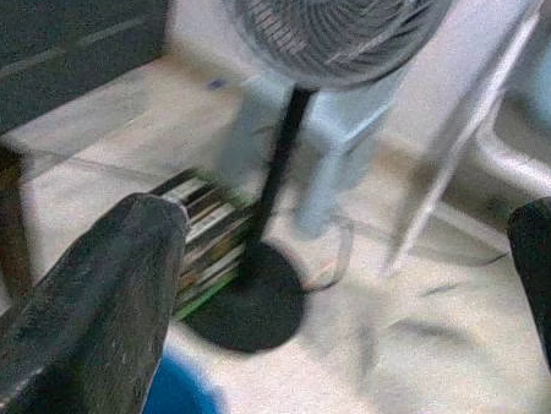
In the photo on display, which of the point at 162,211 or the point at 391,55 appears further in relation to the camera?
the point at 391,55

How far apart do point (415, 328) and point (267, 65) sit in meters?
0.692

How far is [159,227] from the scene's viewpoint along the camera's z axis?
0.085 metres

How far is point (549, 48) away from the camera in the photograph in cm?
98.4

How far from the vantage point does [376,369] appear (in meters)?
0.950

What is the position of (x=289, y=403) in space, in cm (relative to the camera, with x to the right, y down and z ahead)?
(2.5, 33.8, 87.6)

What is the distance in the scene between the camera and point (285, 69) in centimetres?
56.7

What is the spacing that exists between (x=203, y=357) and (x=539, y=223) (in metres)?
0.874

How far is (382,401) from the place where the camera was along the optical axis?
0.910 meters

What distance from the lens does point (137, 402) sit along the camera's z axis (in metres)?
0.084

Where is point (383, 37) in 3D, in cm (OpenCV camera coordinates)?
(11.8, -18.4, 52.9)

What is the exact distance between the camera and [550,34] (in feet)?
3.318

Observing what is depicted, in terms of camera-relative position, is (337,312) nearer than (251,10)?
No

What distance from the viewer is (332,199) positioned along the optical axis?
1133mm

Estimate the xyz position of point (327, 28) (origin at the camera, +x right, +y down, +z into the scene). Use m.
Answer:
(0.057, -0.197, 0.543)

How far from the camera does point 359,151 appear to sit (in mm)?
1164

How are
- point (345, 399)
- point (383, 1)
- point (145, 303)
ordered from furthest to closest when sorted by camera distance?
point (345, 399) > point (383, 1) > point (145, 303)

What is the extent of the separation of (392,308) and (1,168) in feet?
2.573

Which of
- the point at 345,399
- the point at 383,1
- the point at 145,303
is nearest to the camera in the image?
the point at 145,303

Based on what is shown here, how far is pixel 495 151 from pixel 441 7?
48.2 centimetres

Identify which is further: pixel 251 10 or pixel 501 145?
pixel 501 145

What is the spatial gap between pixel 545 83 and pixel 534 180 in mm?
251

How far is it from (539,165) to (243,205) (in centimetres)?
55.3
